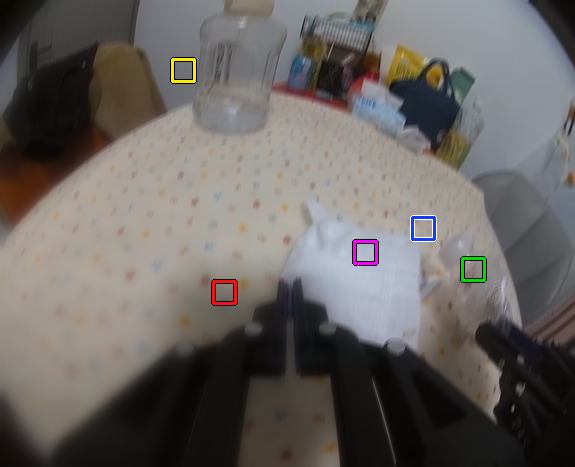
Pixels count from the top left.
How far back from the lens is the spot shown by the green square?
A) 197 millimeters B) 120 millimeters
B)
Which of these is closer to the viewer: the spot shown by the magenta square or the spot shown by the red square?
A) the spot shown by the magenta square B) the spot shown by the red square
B)
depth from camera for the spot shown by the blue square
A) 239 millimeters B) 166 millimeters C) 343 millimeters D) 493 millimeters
A)
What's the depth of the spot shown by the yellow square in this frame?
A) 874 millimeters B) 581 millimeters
A)
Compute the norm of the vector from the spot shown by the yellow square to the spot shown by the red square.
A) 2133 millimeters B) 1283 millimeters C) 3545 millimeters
B)
